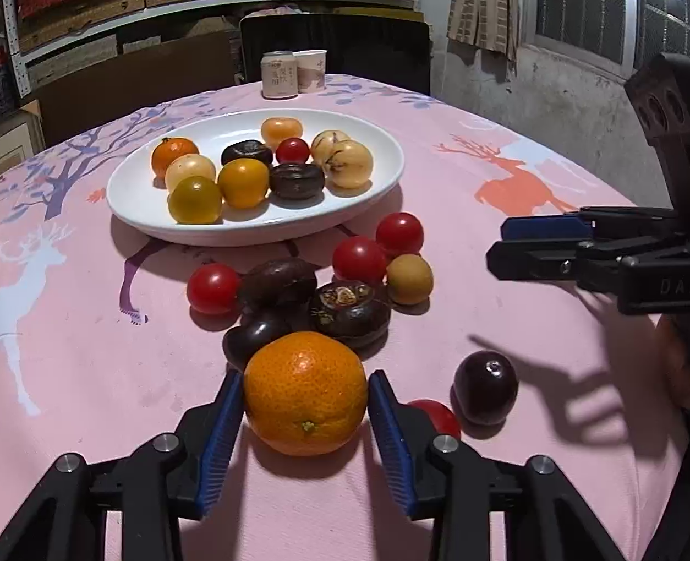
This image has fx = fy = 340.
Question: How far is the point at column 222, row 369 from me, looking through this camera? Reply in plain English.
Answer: Along the camera's viewing axis, the point at column 222, row 369 is 0.15 metres out.

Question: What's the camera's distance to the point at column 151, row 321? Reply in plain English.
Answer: The point at column 151, row 321 is at a depth of 0.17 metres.

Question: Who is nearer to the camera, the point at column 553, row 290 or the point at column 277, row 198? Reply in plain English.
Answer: Comparing the point at column 553, row 290 with the point at column 277, row 198, the nearer to the camera is the point at column 553, row 290.

